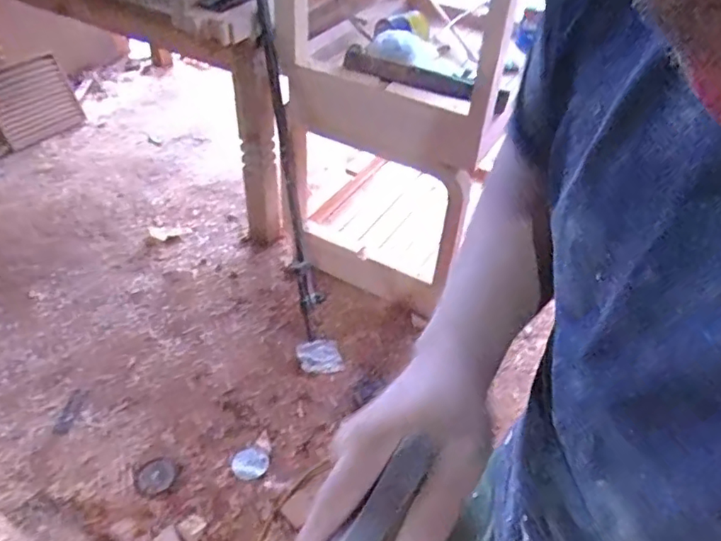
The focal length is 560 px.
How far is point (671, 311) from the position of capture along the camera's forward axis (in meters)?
0.226

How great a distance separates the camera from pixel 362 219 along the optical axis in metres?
1.990

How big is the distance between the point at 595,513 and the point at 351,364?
4.458ft

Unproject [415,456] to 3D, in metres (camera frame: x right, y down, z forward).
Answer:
(0.029, 0.099, 0.298)

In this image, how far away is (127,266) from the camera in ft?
6.339

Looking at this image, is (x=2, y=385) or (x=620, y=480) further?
(x=2, y=385)

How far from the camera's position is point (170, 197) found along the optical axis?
7.288 feet

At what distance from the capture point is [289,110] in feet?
5.151

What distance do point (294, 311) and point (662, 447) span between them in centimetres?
156.5

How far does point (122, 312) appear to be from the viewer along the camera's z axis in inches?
69.47

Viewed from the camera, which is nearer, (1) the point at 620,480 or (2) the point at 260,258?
(1) the point at 620,480

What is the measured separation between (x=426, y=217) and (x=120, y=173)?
4.349 feet

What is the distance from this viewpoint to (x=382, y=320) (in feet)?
5.736

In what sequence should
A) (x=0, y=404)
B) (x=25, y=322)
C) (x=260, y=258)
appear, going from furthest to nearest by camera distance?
(x=260, y=258) → (x=25, y=322) → (x=0, y=404)

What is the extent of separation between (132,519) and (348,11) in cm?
159.3

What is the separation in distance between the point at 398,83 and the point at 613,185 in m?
1.225

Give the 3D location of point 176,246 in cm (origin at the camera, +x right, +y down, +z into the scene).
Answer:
(-66.2, -8.8, 199.4)

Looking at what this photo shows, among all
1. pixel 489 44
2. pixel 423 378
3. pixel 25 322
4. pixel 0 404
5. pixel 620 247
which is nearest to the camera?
pixel 620 247

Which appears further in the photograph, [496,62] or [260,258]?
[260,258]

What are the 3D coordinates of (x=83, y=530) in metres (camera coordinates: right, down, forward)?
(-0.593, 0.558, 1.192)

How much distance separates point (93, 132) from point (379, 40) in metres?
1.634

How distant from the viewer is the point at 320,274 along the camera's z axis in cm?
182.2

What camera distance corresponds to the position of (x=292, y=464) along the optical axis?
1378 millimetres
